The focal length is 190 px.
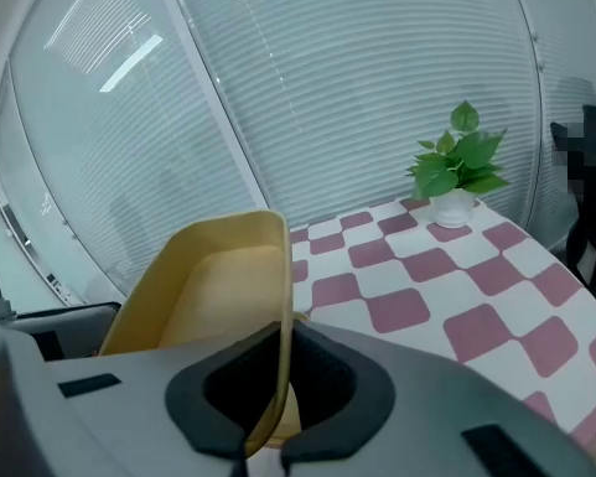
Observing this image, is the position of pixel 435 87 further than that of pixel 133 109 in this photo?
No

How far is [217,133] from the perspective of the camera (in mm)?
438

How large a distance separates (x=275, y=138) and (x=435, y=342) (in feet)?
1.73

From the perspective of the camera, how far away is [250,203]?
0.55m

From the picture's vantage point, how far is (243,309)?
14.2cm

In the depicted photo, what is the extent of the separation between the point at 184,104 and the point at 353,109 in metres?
0.46

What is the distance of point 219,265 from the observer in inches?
6.63

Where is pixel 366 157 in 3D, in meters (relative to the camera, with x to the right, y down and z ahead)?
(0.185, -0.215, 0.463)

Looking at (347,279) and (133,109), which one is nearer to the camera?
(347,279)

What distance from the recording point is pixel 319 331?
0.305 ft

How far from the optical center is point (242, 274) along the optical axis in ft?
0.52

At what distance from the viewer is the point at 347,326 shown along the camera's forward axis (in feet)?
0.85

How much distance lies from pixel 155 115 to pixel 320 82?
47.5cm

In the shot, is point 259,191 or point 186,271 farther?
point 259,191

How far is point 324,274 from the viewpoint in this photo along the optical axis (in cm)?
36.6

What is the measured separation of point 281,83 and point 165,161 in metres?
0.42

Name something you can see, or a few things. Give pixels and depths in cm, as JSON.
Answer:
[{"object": "small white pot", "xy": [455, 206], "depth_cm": 28.7}]

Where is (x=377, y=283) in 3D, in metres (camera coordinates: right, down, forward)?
(0.134, 0.076, 0.302)
